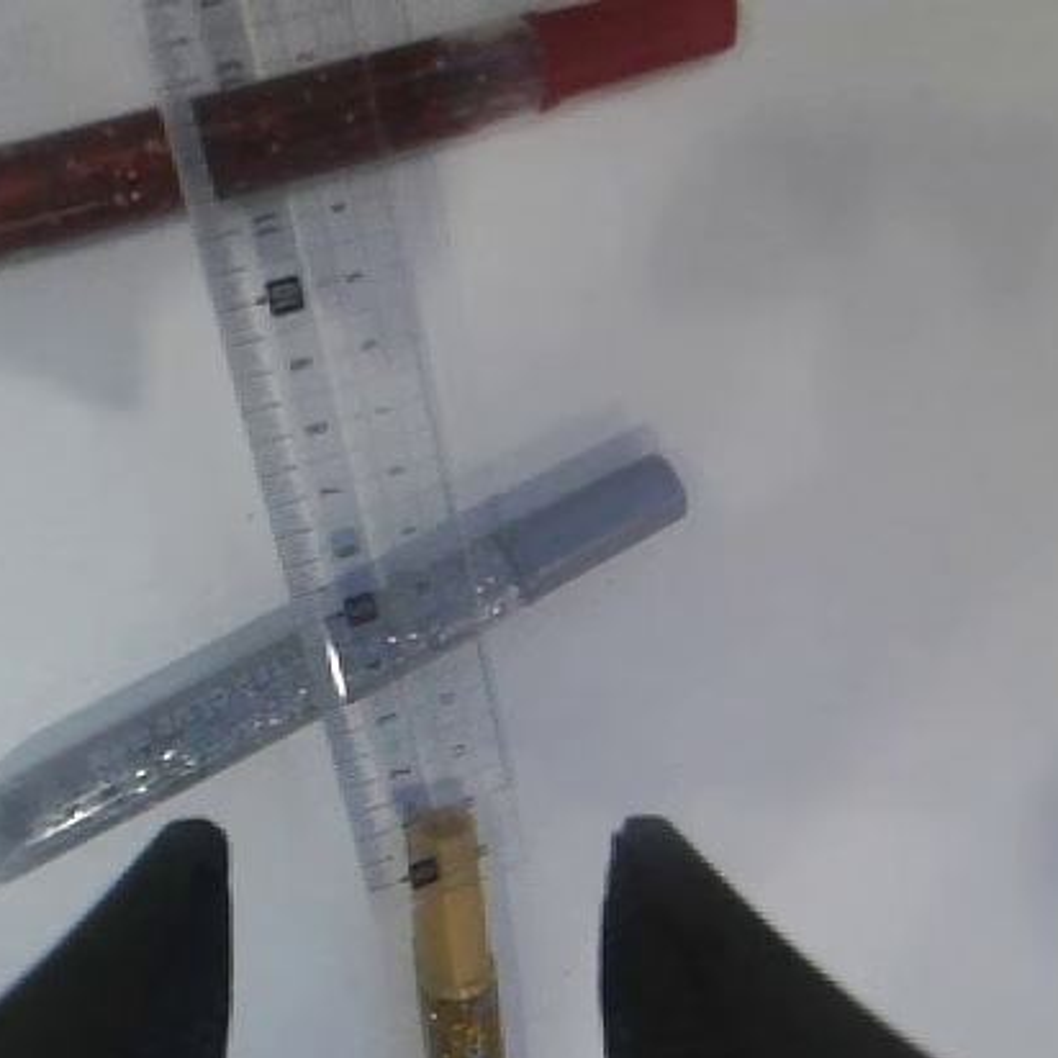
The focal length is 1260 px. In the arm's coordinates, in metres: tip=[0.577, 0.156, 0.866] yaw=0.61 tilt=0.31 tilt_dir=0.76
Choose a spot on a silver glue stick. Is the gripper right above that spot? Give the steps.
Silver glue stick: at (319, 668)
Going straight down, the gripper lands at: (235, 590)
Offset right in the picture ≈ 0.012 m
Offset up in the picture ≈ -0.012 m
Picture right, in the arm's axes = (cos(yaw), sin(yaw)) = (cos(0.61), sin(0.61)) = (0.820, 0.573)
Picture up, in the arm's axes = (-sin(yaw), cos(yaw)) = (-0.573, 0.820)
Move = offset right * picture right + offset up * picture up = 0.012 * (0.820, 0.573) + (-0.012) * (-0.573, 0.820) = (0.017, -0.003) m
Goal = tip + move = (0.577, 0.156) + (0.017, -0.003) = (0.594, 0.153) m
Length of the move = sqrt(0.017^2 + (-0.003)^2) = 0.017 m
Lined up (within 0.02 m)? 0.017 < 0.02, so yes
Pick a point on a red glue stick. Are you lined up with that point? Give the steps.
Red glue stick: at (294, 142)
Going straight down, the gripper lands at: (235, 590)
Offset right in the picture ≈ 0.009 m
Offset up in the picture ≈ 0.069 m
Picture right, in the arm's axes = (cos(yaw), sin(yaw)) = (cos(0.61), sin(0.61)) = (0.820, 0.573)
Picture up, in the arm's axes = (-sin(yaw), cos(yaw)) = (-0.573, 0.820)
Move = offset right * picture right + offset up * picture up = 0.009 * (0.820, 0.573) + 0.069 * (-0.573, 0.820) = (-0.032, 0.062) m
Goal = tip + move = (0.577, 0.156) + (-0.032, 0.062) = (0.545, 0.218) m
Length of the move = sqrt((-0.032)^2 + 0.062^2) = 0.070 m
Lined up (within 0.02 m)? 0.070 >= 0.02, so no
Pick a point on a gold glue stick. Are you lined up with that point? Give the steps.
Gold glue stick: at (460, 1031)
Going straight down, the gripper lands at: (235, 590)
Offset right in the picture ≈ 0.037 m
Offset up in the picture ≈ -0.085 m
Picture right, in the arm's axes = (cos(yaw), sin(yaw)) = (cos(0.61), sin(0.61)) = (0.820, 0.573)
Picture up, in the arm's axes = (-sin(yaw), cos(yaw)) = (-0.573, 0.820)
Move = offset right * picture right + offset up * picture up = 0.037 * (0.820, 0.573) + (-0.085) * (-0.573, 0.820) = (0.079, -0.048) m
Goal = tip + move = (0.577, 0.156) + (0.079, -0.048) = (0.656, 0.108) m
Length of the move = sqrt(0.079^2 + (-0.048)^2) = 0.092 m
Lined up (within 0.02 m)? 0.092 >= 0.02, so no
